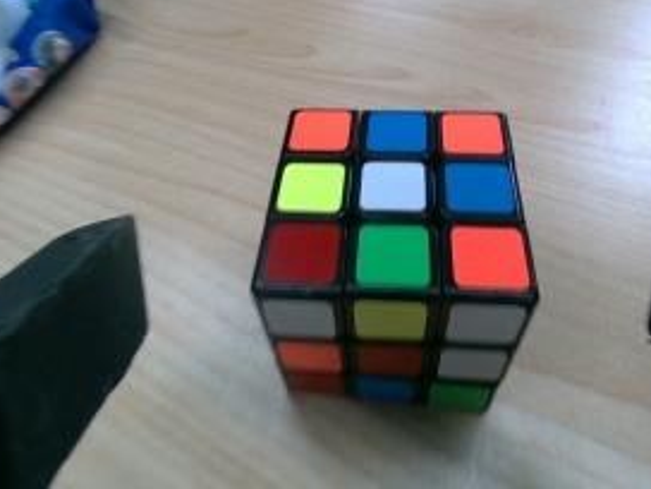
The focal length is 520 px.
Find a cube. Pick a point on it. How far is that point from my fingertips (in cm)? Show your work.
Where the fingertips would meet: pixel (393, 231), depth ≈ 11.2 cm
Cube: pixel (393, 279), depth ≈ 10.1 cm
Forward = object depth − fingertip depth = 10.1 − 11.2 = -1.1 cm
Right of the fingertips ≈ -0.1 cm
Down from the fingertips ≈ 0.9 cm
Straight-line distance = √(forward² + right² + down²) = √((-1.1)² + (-0.1)² + 0.9²) = 1.4 cm
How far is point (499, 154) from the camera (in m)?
0.12
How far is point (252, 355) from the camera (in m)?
0.15
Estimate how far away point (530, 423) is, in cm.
13.6
